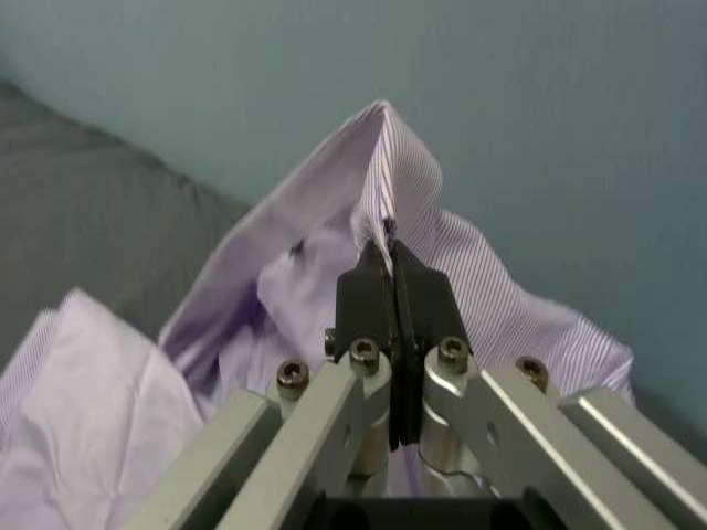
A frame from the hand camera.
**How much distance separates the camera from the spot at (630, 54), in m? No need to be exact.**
0.36 meters

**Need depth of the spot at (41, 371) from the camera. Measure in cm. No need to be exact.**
35 centimeters

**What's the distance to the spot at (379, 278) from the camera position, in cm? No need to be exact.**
12 centimeters

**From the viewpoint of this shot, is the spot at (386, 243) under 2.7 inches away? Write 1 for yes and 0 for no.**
0

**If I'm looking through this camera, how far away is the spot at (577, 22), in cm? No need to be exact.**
37 centimeters

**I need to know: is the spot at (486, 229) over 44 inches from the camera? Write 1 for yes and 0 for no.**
0

